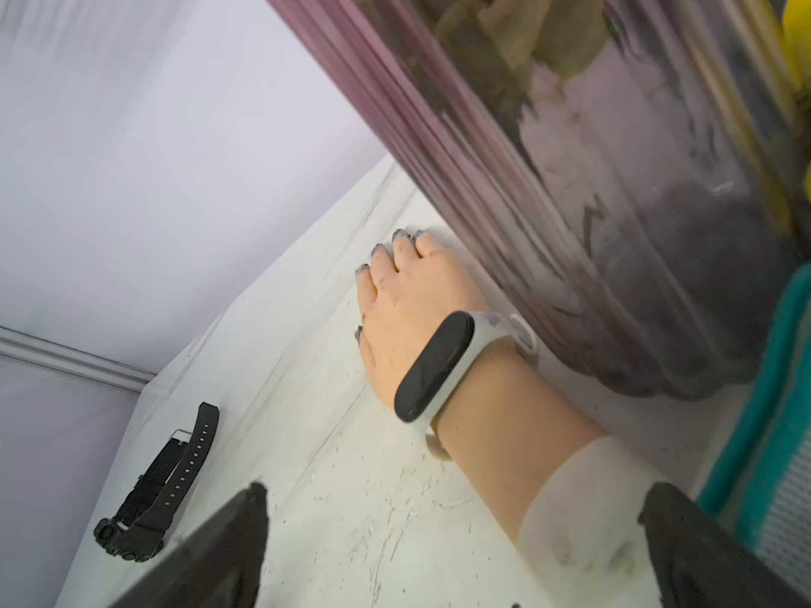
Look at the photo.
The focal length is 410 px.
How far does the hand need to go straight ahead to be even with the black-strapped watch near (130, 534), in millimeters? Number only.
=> 156
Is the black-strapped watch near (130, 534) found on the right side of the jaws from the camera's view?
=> Nope.
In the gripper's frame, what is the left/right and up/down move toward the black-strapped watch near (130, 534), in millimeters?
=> 281 left / 256 down
